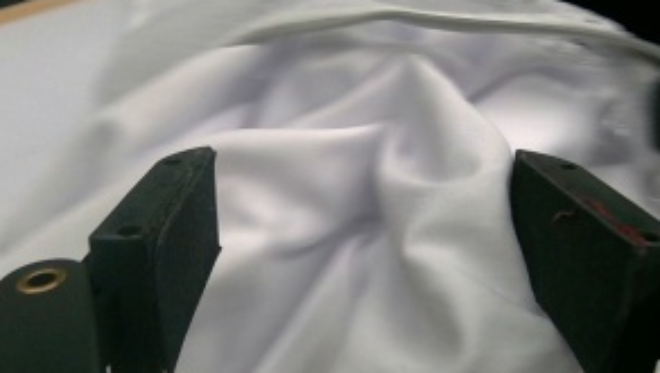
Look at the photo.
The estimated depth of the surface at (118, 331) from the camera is 0.069 m.
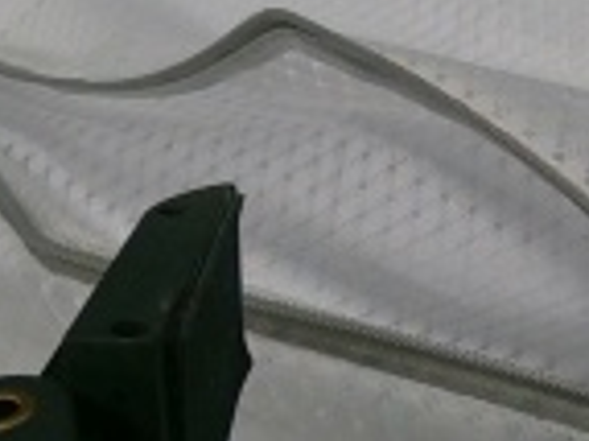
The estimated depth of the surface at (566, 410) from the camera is 0.156 m.
